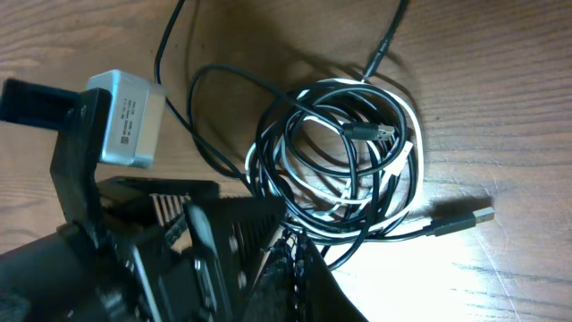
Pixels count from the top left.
the surface at <29, 205> / the surface at <179, 280> distance (mm): 473
the surface at <29, 205> distance to camera (mm): 444
camera range to the surface at <284, 305> (mm): 62
farther object (the surface at <288, 128> | the surface at <148, 69>): surface at <148, 69>
estimated depth of the surface at <179, 280> (mm): 125
sensor-to-surface at <129, 80> distance (mm): 126
lens-to-surface at <120, 268> distance (mm): 128
the surface at <288, 128> ↔ the surface at <284, 305> distance (mm): 176
